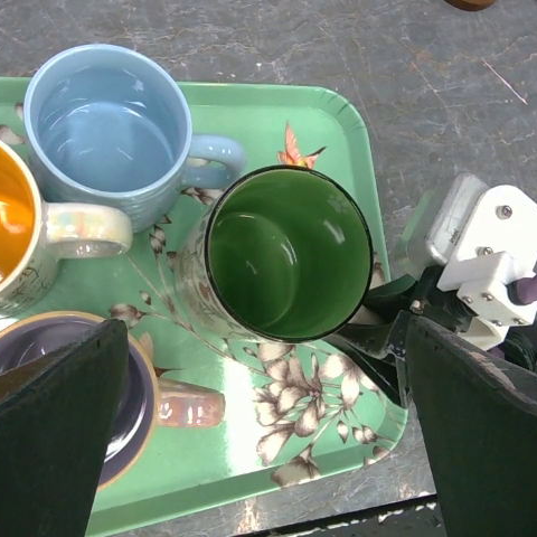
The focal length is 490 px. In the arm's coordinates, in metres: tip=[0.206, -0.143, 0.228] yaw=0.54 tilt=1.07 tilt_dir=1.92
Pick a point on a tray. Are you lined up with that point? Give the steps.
Tray: pixel (201, 469)
Where the gripper would land, going straight down: (168, 341)
Gap right in the picture ≈ 0.028 m
Gap up in the picture ≈ -0.091 m
Picture right, in the arm's axes = (cos(yaw), sin(yaw)) = (cos(0.54), sin(0.54)) = (0.858, 0.514)
Picture up, in the arm's axes = (-sin(yaw), cos(yaw)) = (-0.514, 0.858)
Move = gap right × picture right + gap up × picture up = 0.028 × (0.858, 0.514) + (-0.091) × (-0.514, 0.858) = (0.071, -0.064) m
New position = tip + move = (0.206, -0.143) + (0.071, -0.064) = (0.277, -0.207) m
Distance to move = √(0.071² + (-0.064)²) = 0.096 m
Lined up (within 0.02 m)? 0.096 ≥ 0.02, so no
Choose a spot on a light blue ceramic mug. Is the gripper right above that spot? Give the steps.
Light blue ceramic mug: pixel (106, 112)
Where the gripper would land, going straight down: (168, 341)
Gap right in the picture ≈ -0.049 m
Gap up in the picture ≈ 0.161 m
Picture right, in the arm's axes = (cos(yaw), sin(yaw)) = (cos(0.54), sin(0.54)) = (0.858, 0.514)
Picture up, in the arm's axes = (-sin(yaw), cos(yaw)) = (-0.514, 0.858)
Move = gap right × picture right + gap up × picture up = -0.049 × (0.858, 0.514) + 0.161 × (-0.514, 0.858) = (-0.125, 0.113) m
New position = tip + move = (0.206, -0.143) + (-0.125, 0.113) = (0.081, -0.030) m
Distance to move = √((-0.125)² + 0.113²) = 0.169 m
Lined up (within 0.02 m)? 0.169 ≥ 0.02, so no
